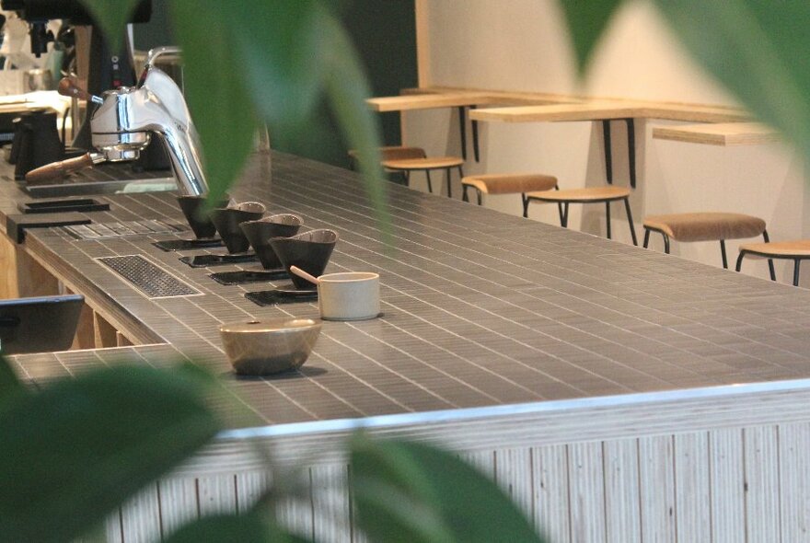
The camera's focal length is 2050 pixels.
Question: How far is point (6, 447) to the chrome espresso machine lever at (144, 120)? Round it. Reply in plain English.
Answer: Close to 7 ft.

Question: Say the depth of the black ceramic cone bowl at (306, 253). Round it. Reply in plain English.
Answer: Its depth is about 12 ft.

Question: Estimate depth: the black drip tray at (148, 277). Round it. Reply in plain English.
Answer: I'd say 13 ft.

Question: The brass bowl at (269, 344) and the black ceramic cone bowl at (306, 253): distance? Round it. Reply in plain English.
Answer: I'd say 2 ft.

Question: Which is the far one, the brass bowl at (269, 344) or the chrome espresso machine lever? Reply in plain English.
Answer: The chrome espresso machine lever is further away.

